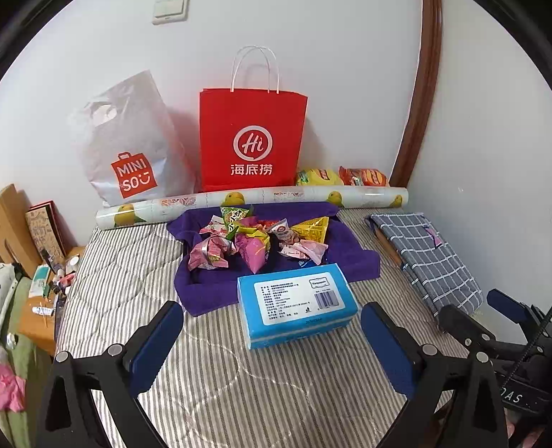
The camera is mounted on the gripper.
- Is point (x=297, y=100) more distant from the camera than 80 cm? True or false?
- False
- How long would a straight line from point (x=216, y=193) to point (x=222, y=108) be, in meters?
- 0.184 m
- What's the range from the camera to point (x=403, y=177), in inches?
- 29.2 in
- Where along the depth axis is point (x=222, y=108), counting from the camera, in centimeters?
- 38.8 cm
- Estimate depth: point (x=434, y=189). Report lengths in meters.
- 0.625 m
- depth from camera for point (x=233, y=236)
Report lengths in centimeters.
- 36.6 cm
